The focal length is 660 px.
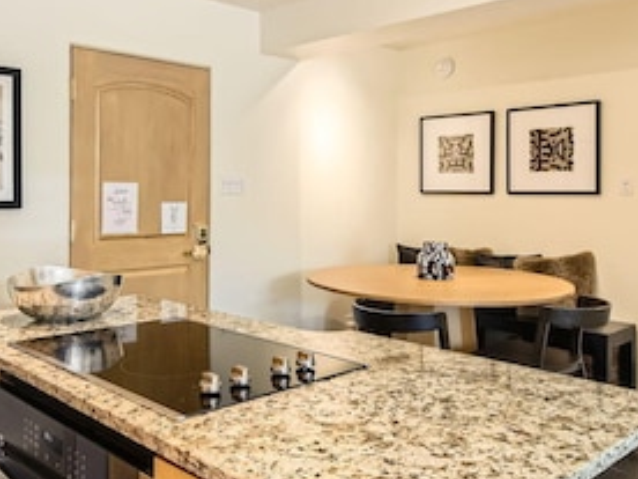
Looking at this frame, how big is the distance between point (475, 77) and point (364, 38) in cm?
148

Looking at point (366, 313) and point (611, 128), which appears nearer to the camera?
point (366, 313)

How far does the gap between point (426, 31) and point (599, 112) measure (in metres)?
1.47

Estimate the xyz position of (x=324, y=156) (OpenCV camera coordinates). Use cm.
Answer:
(3, -61, 474)

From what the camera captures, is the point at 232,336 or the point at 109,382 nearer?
the point at 109,382

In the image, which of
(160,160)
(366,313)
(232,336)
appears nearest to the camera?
(232,336)

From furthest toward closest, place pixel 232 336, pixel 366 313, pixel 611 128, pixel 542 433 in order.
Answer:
pixel 611 128
pixel 366 313
pixel 232 336
pixel 542 433

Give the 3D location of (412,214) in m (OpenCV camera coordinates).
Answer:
(0.72, -0.22, 5.37)

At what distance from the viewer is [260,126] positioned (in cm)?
420

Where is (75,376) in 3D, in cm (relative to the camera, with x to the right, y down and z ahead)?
(-53, 29, 143)

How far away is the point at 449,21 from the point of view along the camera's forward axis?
11.1 ft

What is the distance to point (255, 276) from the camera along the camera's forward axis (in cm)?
424

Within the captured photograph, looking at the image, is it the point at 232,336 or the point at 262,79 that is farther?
the point at 262,79

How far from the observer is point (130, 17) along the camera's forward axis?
3.44 m

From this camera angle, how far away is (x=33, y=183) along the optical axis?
3101 mm

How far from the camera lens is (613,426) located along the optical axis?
4.10 ft

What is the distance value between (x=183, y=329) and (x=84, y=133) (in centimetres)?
177

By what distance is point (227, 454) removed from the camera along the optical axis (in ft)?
3.41

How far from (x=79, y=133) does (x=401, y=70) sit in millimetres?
2947

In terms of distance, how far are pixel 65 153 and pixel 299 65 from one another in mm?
1846

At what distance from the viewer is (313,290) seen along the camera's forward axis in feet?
15.2

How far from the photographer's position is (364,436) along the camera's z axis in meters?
1.16

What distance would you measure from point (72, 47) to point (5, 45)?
13.8 inches
